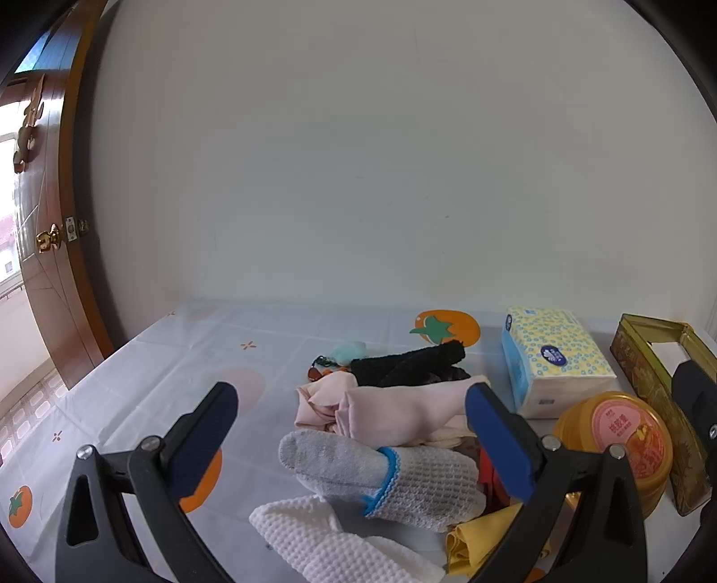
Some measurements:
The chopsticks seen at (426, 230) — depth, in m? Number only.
Not in this picture.
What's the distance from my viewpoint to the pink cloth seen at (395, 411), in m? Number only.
0.150
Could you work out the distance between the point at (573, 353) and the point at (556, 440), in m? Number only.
0.170
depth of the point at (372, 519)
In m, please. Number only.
0.133
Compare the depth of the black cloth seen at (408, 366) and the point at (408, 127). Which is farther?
point at (408, 127)
